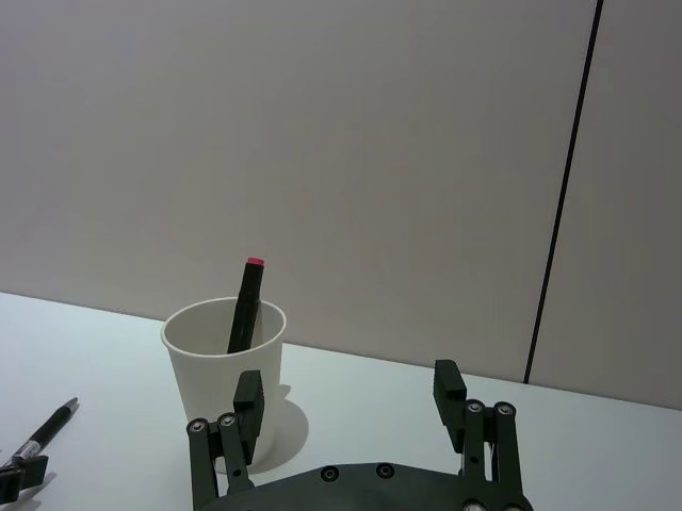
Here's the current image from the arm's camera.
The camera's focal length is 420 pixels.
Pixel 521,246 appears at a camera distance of 375 millimeters.
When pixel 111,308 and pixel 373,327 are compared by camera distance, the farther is pixel 111,308.
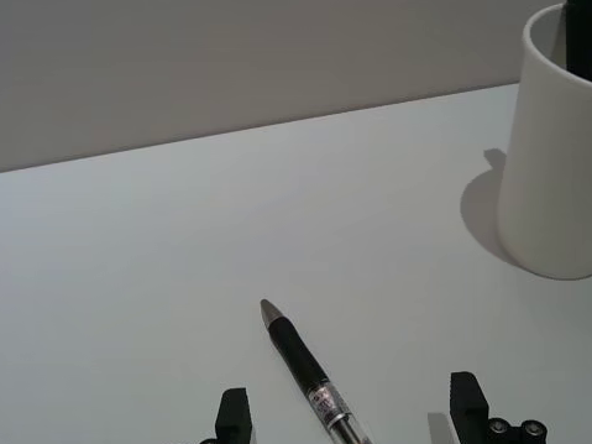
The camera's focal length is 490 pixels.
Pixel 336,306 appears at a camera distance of 240 millimeters.
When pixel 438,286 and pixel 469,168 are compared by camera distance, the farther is pixel 469,168.
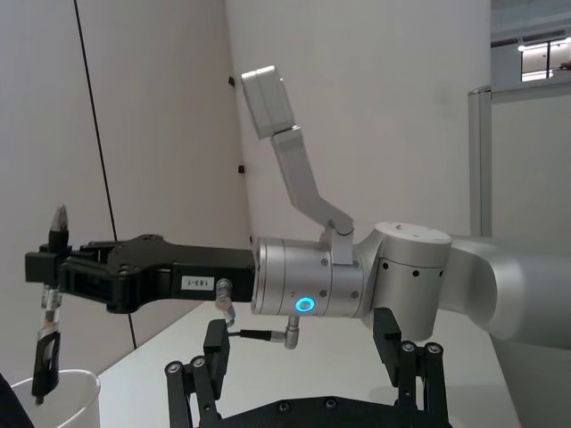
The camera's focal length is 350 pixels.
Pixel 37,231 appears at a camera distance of 403 millimeters.
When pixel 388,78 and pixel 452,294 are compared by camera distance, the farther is pixel 388,78.
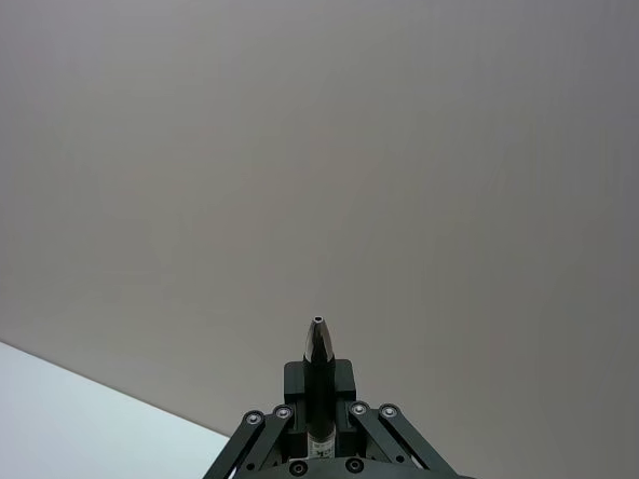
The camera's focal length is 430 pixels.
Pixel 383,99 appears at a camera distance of 309 millimeters.
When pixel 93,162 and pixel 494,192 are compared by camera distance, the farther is pixel 93,162.
